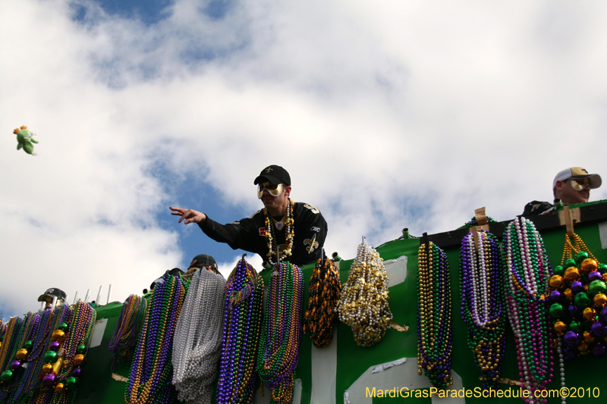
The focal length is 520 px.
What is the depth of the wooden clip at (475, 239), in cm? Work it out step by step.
Opposite edges: (476, 225), (475, 249)
Real size ≈ 15.5 cm
Size in the image = √((476 - 475)² + (249 - 225)²) = 24 px
Depth = focal length × real size / size in the image = 520 × 15.5 / 24 = 335.8 cm
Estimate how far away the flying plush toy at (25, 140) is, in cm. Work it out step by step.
Opposite edges: (26, 126), (26, 152)
Real size ≈ 23.4 cm
Size in the image = 152 - 126 = 26 px
Depth = focal length × real size / size in the image = 520 × 23.4 / 26 = 468.0 cm
